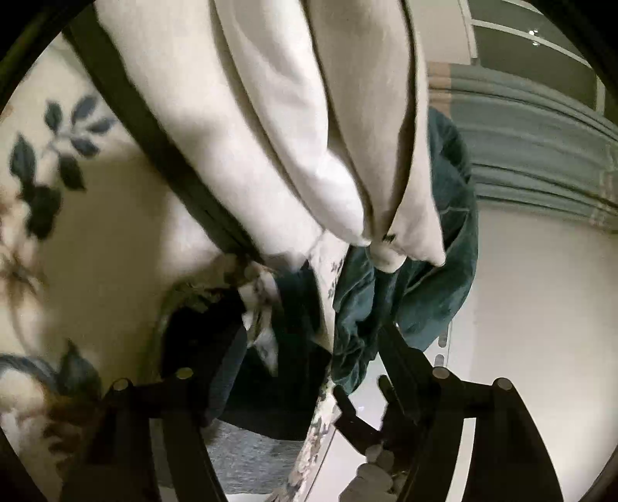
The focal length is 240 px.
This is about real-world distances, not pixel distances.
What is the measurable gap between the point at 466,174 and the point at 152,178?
102.1 cm

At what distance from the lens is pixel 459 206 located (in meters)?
0.66

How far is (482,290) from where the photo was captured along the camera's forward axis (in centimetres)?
101.0

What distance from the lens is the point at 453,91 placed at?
2.668ft

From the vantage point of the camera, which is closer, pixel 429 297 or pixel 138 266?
pixel 138 266

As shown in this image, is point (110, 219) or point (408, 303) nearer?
point (110, 219)

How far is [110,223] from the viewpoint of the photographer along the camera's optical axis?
0.08m

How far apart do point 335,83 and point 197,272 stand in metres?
0.13

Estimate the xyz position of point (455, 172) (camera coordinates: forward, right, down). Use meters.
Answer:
(0.671, 0.507, -0.311)

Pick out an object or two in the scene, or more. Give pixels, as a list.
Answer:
- bed [96, 239]

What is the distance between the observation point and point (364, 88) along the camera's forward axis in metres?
0.07

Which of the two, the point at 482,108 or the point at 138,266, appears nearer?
the point at 138,266

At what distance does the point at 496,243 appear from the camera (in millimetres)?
1130

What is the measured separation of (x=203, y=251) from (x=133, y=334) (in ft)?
0.23

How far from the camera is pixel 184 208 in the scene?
0.403ft

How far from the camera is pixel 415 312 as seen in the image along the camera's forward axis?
0.68m

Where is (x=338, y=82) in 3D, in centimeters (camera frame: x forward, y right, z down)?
(7.4, 1.1, -7.1)

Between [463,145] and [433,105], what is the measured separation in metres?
0.48
